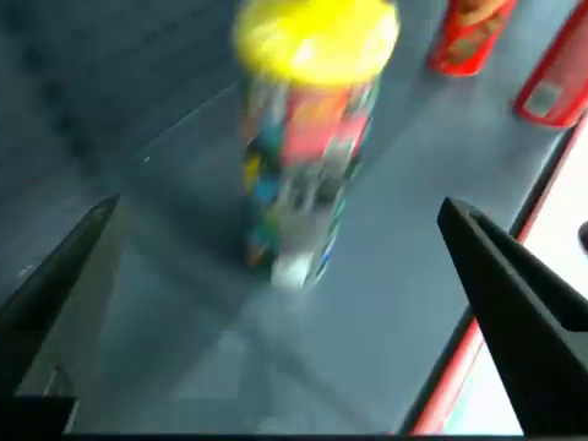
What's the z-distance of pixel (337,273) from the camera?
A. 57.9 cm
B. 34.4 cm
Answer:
B
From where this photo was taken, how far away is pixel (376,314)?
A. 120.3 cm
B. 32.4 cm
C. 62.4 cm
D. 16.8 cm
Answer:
B
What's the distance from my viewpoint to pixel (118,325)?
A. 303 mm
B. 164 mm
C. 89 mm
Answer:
A
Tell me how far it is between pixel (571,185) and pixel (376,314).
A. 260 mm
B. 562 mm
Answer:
A
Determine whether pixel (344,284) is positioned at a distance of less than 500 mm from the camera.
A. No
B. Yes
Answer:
B
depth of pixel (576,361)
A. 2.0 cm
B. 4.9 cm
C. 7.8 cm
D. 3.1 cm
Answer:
C
